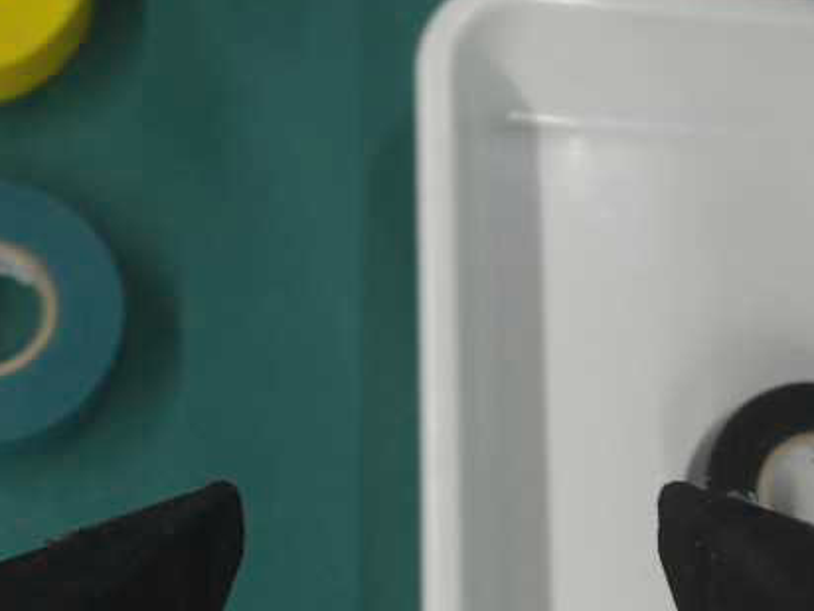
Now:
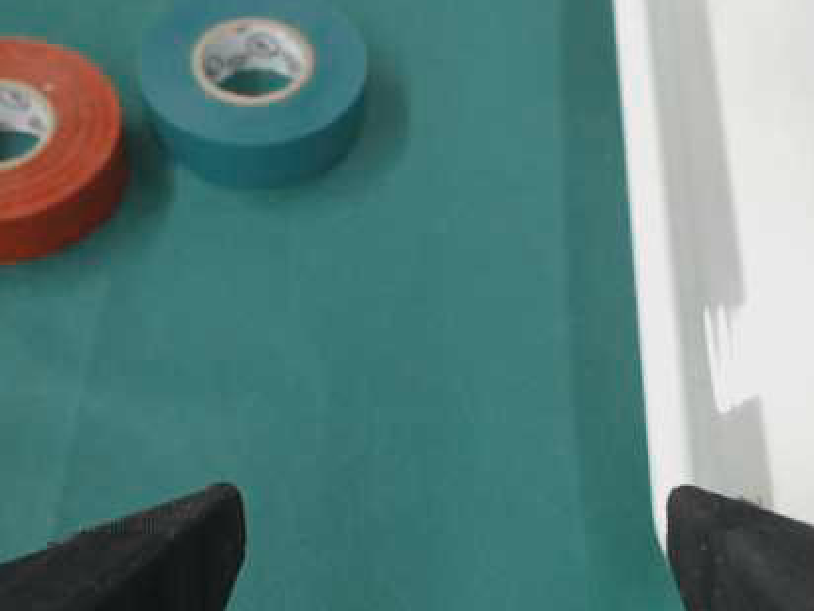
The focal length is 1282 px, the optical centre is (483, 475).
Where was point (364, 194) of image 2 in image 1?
[126, 468]
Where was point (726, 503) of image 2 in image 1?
on the gripper
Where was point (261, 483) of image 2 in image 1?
out of view
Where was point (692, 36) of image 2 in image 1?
[519, 220]
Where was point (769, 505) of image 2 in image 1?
out of view
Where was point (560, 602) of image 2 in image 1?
out of view
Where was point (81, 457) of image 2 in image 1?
out of view
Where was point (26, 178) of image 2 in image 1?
out of view
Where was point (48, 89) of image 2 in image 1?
out of view
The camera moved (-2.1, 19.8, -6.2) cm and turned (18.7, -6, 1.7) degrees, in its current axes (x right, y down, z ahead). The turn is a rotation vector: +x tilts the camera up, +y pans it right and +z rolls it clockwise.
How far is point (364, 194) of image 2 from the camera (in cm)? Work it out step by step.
In image 1: (126, 468)
Lens distortion: small
With the camera's turn undone = (126, 468) rotated by (-18.7, 6, -1.7) degrees = (259, 906)
Shift in y = 906 − 194 = 712 px
Pixels from centre = 906 − 475 = 431 px
Depth = (focal length × move down − pixels from centre × move ahead) ÷ shift = (1282 × 19.8 − 431 × (-6.2)) ÷ 712 = (25383.6 − (-2672.2)) ÷ 712 = 28055.8 ÷ 712 = 39.4 cm
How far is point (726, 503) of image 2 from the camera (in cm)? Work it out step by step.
In image 1: it moves with the camera, so can't triangulate
Depth ≈ 14.0 cm
